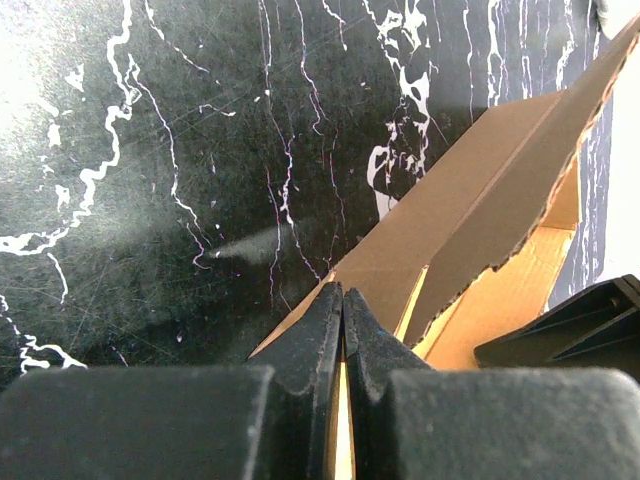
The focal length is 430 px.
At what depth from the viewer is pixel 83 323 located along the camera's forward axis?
4.69 inches

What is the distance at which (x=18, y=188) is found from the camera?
107mm

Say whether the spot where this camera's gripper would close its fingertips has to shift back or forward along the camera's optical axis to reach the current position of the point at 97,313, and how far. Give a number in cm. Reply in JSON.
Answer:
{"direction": "back", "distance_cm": 2.7}

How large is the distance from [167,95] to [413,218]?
114 millimetres

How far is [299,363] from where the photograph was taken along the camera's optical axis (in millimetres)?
81

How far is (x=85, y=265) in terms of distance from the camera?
0.12 m

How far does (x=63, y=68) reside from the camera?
11.1 centimetres

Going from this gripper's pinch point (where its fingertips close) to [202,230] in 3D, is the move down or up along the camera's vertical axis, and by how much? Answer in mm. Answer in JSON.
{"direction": "up", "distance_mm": 22}

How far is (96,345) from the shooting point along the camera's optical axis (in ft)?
0.40

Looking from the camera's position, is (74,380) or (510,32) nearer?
(74,380)

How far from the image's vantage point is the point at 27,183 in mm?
108

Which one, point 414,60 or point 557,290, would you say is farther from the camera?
point 557,290

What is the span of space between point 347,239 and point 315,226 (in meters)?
0.02

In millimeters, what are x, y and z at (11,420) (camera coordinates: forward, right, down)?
(32, -22, 13)

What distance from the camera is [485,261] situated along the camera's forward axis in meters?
0.14

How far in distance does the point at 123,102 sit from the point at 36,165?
28 mm

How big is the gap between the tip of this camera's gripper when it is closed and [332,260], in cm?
4.0

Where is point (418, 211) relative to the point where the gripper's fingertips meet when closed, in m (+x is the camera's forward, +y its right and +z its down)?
(0.050, 0.038, -0.032)

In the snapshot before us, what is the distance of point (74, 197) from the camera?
115mm

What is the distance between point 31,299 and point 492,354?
20.4 cm

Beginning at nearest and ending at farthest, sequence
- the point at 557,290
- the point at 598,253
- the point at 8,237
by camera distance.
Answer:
the point at 8,237
the point at 557,290
the point at 598,253

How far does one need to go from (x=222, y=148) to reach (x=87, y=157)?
0.134 feet

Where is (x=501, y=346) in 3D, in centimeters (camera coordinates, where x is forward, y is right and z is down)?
(22.3, 9.7, 5.7)

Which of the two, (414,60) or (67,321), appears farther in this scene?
(414,60)

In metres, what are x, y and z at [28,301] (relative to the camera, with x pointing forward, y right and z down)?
(0.110, -0.071, 0.015)

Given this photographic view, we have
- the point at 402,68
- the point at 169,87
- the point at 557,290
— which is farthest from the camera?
the point at 557,290

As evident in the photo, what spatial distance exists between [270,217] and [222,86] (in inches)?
1.87
